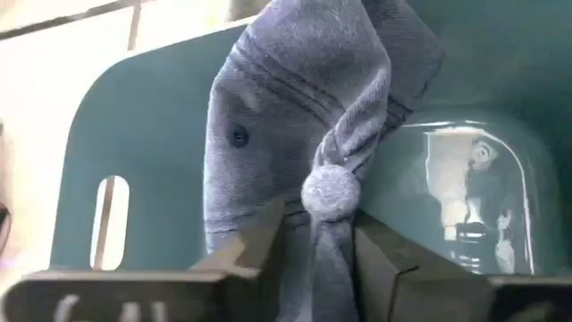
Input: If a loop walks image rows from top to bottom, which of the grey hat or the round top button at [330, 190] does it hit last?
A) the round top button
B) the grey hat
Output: A) the round top button
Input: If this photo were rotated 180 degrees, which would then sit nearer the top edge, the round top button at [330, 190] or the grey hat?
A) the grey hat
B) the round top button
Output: B) the round top button
